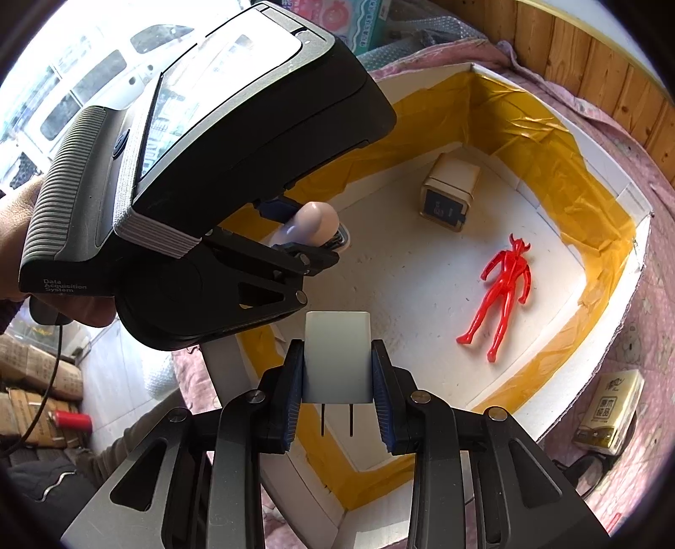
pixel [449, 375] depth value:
18 centimeters
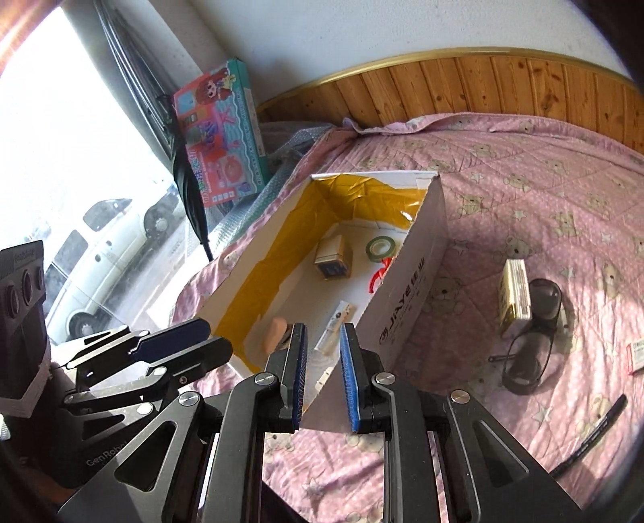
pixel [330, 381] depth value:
17 centimeters
